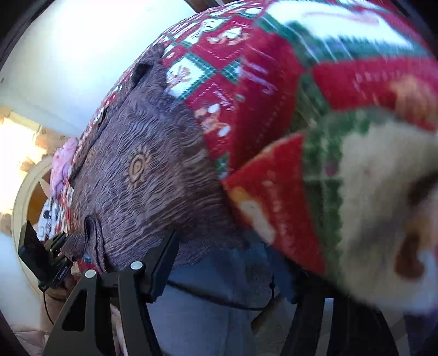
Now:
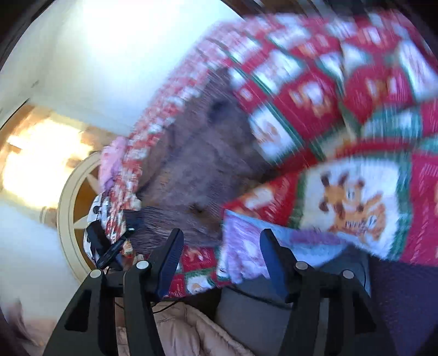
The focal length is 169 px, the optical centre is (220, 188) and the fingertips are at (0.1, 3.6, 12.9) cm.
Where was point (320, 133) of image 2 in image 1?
[235, 57]
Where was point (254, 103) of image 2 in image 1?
[174, 58]
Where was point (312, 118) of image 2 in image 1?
[226, 49]
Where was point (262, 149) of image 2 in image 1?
[171, 89]
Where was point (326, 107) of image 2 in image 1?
[243, 37]
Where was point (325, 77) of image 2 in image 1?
[246, 19]
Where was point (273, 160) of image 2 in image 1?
[180, 97]
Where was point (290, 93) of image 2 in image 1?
[208, 38]
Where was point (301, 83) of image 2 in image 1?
[221, 30]
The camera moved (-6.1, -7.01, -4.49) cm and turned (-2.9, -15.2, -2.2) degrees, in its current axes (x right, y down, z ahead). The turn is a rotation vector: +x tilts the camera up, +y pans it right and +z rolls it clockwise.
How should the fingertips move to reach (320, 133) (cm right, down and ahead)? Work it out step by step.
Match in image 1: (235, 57)
Lens distortion: too large to triangulate
Estimated depth ≈ 15.6 cm
Right of the camera ≈ 11.1 cm
Down from the camera ≈ -6.1 cm
Offset = (right, down, depth) − fingertips = (11.1, -6.1, 15.6) − (0.1, 3.6, 12.9) = (11.0, -9.7, 2.7) cm
Would the fingertips close on that exact spot? no
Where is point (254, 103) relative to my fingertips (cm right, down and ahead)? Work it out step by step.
Match in image 1: (174, 58)
Lens distortion: too large to triangulate
Estimated depth ≈ 22.8 cm
Right of the camera ≈ 5.1 cm
Down from the camera ≈ -12.7 cm
Offset = (right, down, depth) − fingertips = (5.1, -12.7, 22.8) − (0.1, 3.6, 12.9) = (5.0, -16.3, 9.9) cm
Would the fingertips close on that exact spot? no
